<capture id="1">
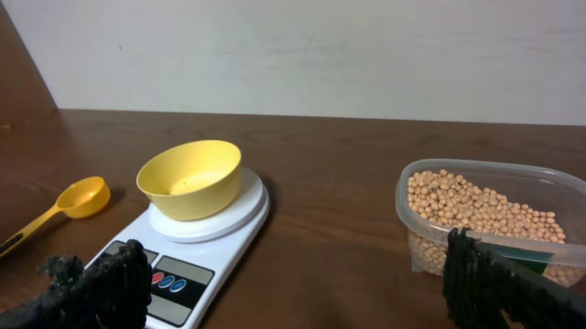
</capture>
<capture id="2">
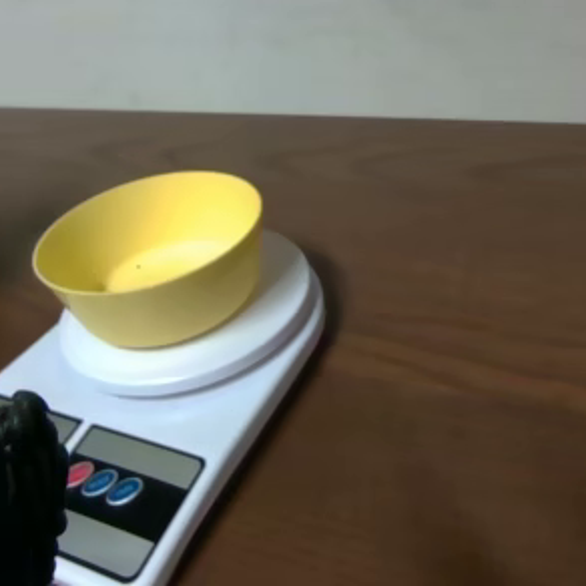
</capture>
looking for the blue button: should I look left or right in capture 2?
Left.
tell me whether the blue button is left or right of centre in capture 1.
Left.
